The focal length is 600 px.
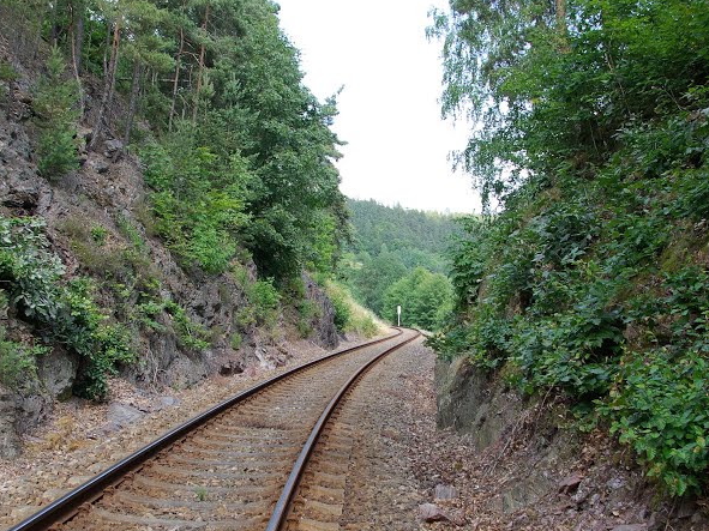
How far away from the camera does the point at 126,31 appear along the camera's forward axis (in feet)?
56.6

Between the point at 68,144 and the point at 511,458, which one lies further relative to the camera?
the point at 68,144

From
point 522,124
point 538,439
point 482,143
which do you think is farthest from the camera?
point 482,143

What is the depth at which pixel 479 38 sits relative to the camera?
16484 millimetres

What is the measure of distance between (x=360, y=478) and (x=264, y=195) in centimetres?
1393

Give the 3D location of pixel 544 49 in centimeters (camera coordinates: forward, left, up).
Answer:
(1040, -320, 364)

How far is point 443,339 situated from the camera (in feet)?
33.6

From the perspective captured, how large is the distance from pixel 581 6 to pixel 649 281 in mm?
5606

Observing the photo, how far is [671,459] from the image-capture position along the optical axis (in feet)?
12.2

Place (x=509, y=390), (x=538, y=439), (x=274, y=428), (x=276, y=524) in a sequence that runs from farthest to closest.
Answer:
(x=274, y=428), (x=509, y=390), (x=538, y=439), (x=276, y=524)

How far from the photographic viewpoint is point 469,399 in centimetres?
849

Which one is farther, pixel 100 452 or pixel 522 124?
pixel 522 124

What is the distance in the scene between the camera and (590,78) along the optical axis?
9030 millimetres

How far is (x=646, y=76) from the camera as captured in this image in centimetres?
875

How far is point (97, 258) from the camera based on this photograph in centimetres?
1101

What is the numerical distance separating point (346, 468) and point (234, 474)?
4.17ft

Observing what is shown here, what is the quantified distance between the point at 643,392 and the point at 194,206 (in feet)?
44.3

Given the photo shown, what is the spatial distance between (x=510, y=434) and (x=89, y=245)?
27.5 feet

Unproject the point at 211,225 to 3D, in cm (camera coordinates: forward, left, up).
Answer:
(1581, 378, 103)

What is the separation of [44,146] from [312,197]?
9436 millimetres

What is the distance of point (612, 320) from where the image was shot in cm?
569

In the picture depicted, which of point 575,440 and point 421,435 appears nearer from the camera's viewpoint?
point 575,440

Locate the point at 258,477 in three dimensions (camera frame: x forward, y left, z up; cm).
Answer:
(612, 100, -222)
